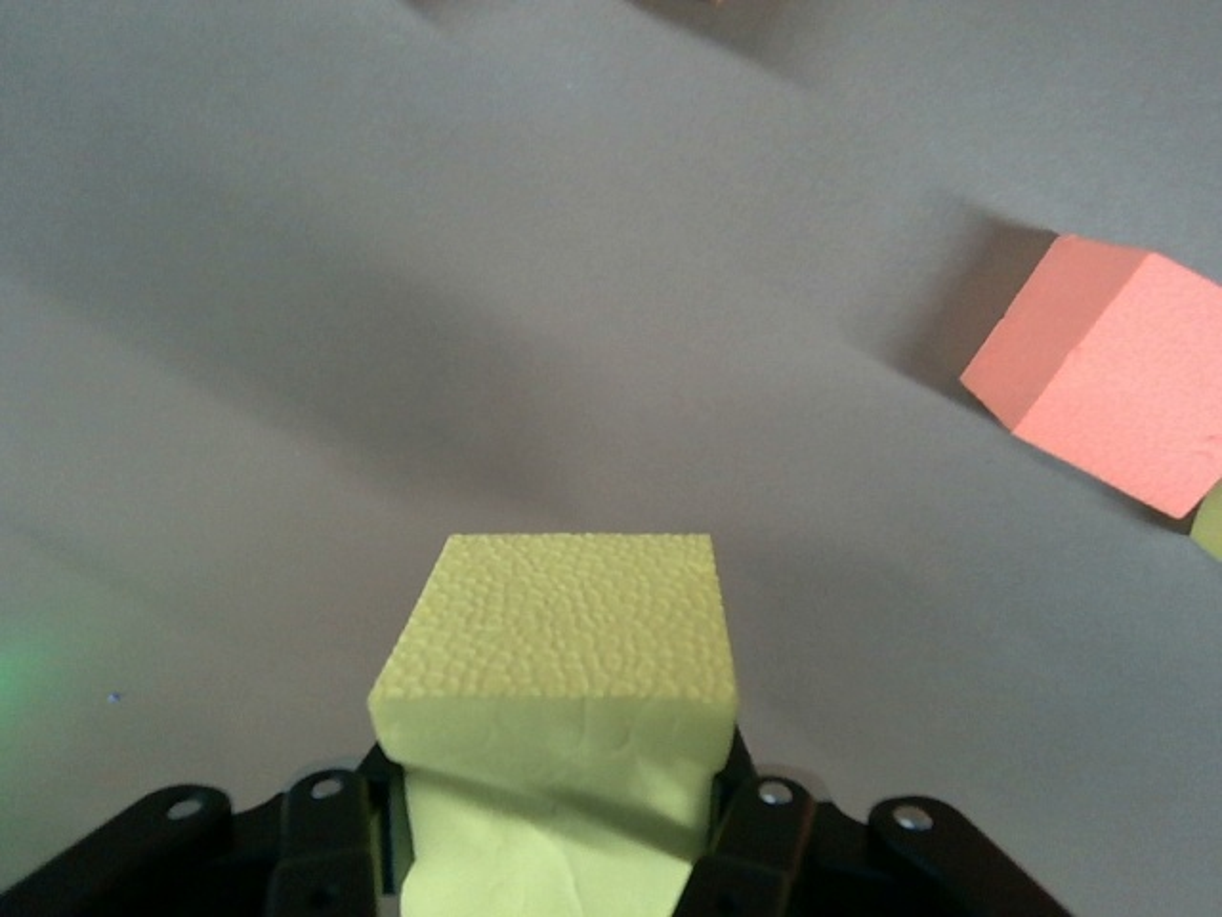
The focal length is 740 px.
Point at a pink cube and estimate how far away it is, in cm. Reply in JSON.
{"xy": [1100, 363], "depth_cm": 20.8}
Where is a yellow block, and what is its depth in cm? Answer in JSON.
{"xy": [554, 702], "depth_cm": 11.6}
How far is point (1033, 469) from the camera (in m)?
0.28
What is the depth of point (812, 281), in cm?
26.9
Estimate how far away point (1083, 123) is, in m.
0.24
